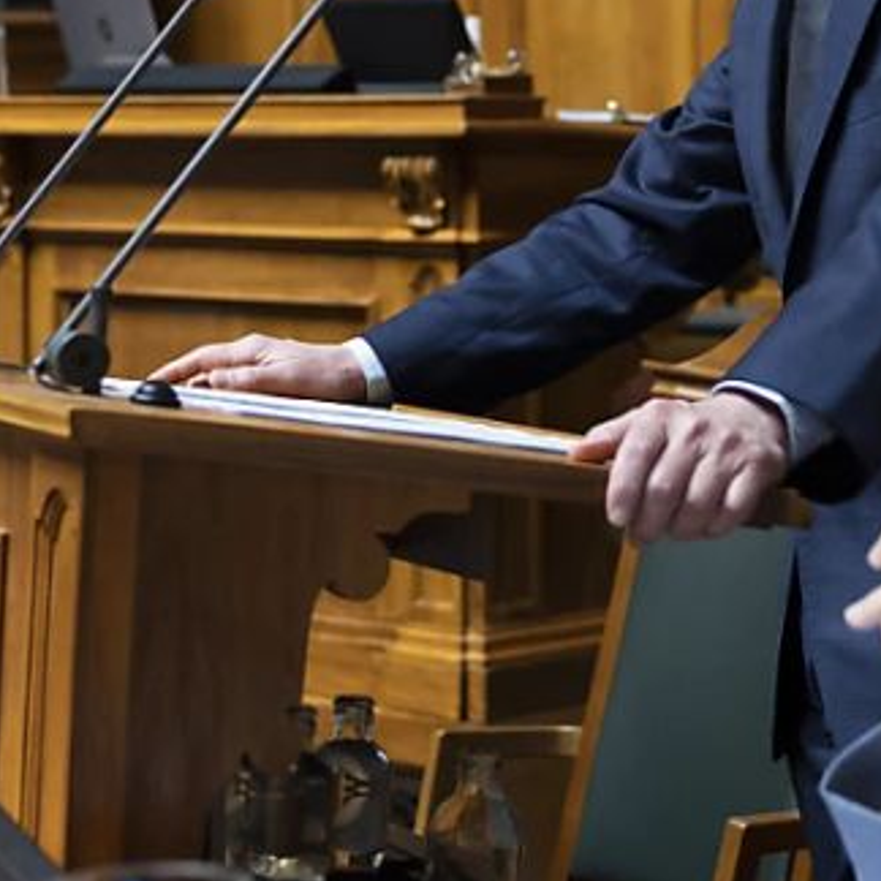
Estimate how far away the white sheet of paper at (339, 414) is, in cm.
187.0
